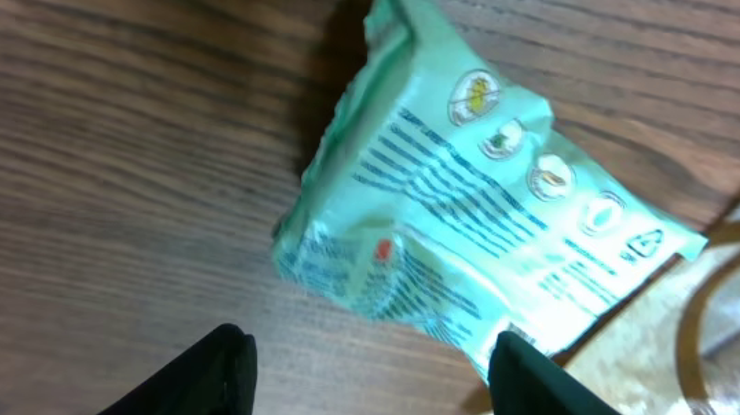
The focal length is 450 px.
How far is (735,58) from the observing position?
0.399 ft

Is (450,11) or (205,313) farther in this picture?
(205,313)

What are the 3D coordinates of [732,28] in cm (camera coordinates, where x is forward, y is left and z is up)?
(11.8, -9.8, 4.8)

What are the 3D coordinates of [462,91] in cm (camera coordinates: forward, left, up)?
(8.9, -1.9, 2.3)

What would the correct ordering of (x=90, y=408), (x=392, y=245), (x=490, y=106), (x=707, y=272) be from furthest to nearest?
(x=90, y=408)
(x=707, y=272)
(x=392, y=245)
(x=490, y=106)

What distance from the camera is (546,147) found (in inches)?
4.26

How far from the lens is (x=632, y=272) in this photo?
0.124m

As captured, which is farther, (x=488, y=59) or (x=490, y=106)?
(x=488, y=59)

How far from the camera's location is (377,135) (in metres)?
0.088

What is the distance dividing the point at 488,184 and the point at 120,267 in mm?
119

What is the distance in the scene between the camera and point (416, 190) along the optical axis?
0.107 m

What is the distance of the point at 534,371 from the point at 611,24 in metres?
0.094

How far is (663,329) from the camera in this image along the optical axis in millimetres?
151

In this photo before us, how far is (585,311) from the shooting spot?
0.430ft

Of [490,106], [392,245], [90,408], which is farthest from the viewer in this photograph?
[90,408]

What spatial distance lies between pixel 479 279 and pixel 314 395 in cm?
9.3

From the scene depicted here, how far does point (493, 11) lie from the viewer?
11.3 cm

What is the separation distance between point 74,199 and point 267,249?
59 millimetres

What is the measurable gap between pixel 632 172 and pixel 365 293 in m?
0.091

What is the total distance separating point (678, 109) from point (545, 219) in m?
0.057

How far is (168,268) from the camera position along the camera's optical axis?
5.75 inches

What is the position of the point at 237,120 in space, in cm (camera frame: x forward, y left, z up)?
(12.4, 3.7, 2.4)

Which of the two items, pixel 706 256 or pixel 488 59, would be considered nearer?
pixel 488 59
